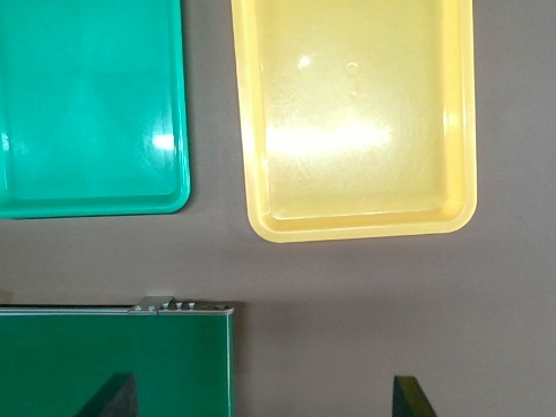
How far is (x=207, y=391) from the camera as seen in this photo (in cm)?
48.4

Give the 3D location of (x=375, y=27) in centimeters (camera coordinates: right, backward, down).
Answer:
(11.4, -51.2, -21.0)

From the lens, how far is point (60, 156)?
0.54m

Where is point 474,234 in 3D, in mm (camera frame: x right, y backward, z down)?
(239, -520, 32)

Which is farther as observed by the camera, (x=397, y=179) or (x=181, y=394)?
(x=397, y=179)

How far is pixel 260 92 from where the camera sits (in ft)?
1.72

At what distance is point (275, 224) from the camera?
52.1cm

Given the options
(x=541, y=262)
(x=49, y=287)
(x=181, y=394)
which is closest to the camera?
(x=181, y=394)

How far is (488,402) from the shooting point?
0.53 meters

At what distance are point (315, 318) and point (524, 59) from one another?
396 mm

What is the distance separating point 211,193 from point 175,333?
0.17m

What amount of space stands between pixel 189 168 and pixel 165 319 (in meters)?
0.18

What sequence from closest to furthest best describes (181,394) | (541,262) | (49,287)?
(181,394) < (541,262) < (49,287)

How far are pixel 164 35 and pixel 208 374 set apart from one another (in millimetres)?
395

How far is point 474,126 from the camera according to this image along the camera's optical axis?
491 mm

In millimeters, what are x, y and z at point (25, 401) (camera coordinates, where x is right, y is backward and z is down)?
(-285, -494, 219)

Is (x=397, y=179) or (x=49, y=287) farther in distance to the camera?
(x=49, y=287)

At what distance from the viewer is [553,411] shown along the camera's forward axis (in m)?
0.53

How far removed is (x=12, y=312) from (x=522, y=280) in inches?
23.53

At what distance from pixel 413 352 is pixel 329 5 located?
43.1cm

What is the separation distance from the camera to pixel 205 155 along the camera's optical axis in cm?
53.4

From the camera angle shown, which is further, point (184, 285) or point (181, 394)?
point (184, 285)

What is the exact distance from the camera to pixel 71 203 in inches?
21.19
